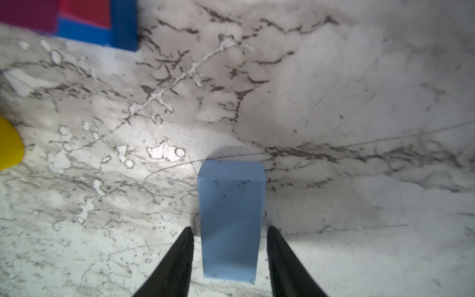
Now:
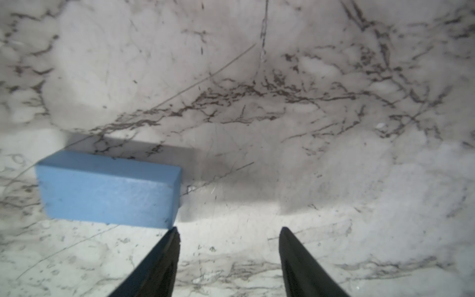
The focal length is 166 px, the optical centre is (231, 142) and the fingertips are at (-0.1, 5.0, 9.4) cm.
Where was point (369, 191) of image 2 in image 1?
out of view
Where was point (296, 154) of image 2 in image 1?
[455, 230]
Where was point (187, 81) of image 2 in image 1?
[393, 132]
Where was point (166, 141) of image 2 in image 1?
[333, 180]
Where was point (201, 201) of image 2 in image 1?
[330, 243]
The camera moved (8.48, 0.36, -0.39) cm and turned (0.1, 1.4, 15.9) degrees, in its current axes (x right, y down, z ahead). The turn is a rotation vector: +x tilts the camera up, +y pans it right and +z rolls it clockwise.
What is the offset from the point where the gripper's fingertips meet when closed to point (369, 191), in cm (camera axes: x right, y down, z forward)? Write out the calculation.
Same point in image 1: out of view, so can't triangulate
Estimated depth ≈ 10.4 cm
Right of the camera ≈ 8.7 cm
Down from the camera ≈ 2.9 cm
Offset = (right, down, depth) − fingertips = (8.7, 2.9, 10.4) − (-0.1, 5.0, 9.4) = (8.8, -2.1, 1.0) cm
Between the fingers? no
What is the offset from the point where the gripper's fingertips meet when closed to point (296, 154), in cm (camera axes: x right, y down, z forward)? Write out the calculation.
Same point in image 1: (455, 230)
Lens distortion: small
Without the rotation = (455, 230) rotated by (-0.1, -1.4, -15.9) degrees = (459, 165)
Shift in x = 459 − 296 = 163 px
Pixels from centre = 459 − 231 = 228 px
Depth = (focal length × move right − pixels from centre × move ahead) ÷ shift = (166 × 8.48 − 228 × (-0.39)) ÷ 163 = (1407.68 − (-88.92)) ÷ 163 = 1496.6 ÷ 163 = 9.2 cm
Right of the camera = (x − centre x) × depth ÷ focal length = (296 − 231) × 9.2 ÷ 166 = 3.6 cm
Down from the camera = (y − centre y) × depth ÷ focal length = (154 − 142) × 9.2 ÷ 166 = 0.7 cm
Offset = (right, down, depth) − fingertips = (3.6, 0.7, 9.2) − (-0.1, 5.0, 9.4) = (3.7, -4.3, -0.2) cm
Between the fingers? no
